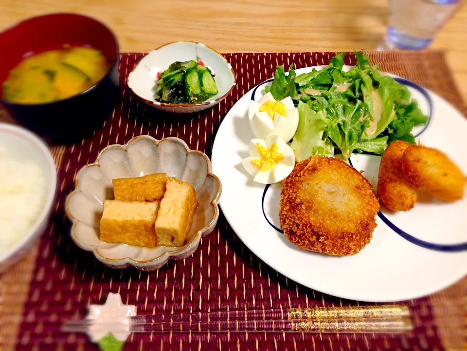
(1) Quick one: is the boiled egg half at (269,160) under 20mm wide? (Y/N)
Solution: N
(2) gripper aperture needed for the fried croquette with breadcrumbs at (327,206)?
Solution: about 75mm
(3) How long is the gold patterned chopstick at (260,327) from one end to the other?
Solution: about 228mm
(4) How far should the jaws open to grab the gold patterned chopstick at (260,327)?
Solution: about 8mm
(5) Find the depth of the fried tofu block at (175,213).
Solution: about 232mm
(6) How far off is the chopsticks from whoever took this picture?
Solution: about 230mm
